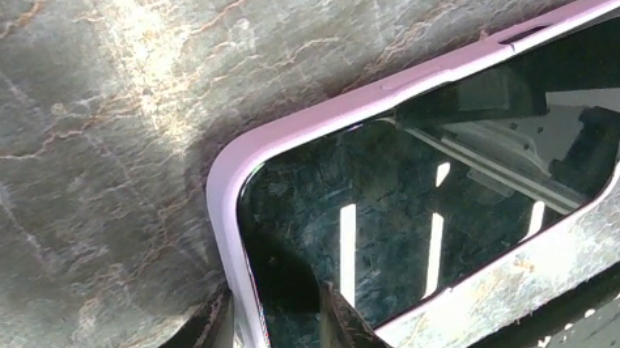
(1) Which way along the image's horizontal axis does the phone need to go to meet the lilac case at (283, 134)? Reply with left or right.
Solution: left
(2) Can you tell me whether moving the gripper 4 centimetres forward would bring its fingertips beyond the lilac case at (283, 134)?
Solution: Yes.
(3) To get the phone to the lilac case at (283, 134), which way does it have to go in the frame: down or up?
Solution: up
